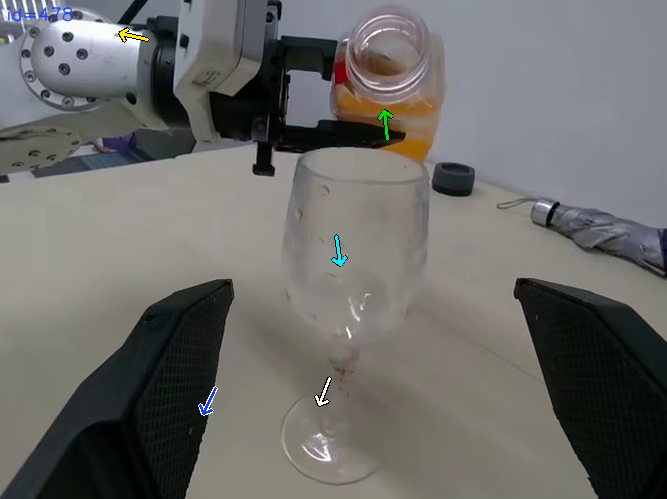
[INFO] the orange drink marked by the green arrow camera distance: 227 mm
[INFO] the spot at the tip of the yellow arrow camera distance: 234 mm
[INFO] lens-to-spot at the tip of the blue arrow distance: 81 mm
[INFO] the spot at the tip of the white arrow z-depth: 286 mm
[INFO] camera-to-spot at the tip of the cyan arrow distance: 186 mm
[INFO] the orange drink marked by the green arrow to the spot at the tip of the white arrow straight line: 192 mm
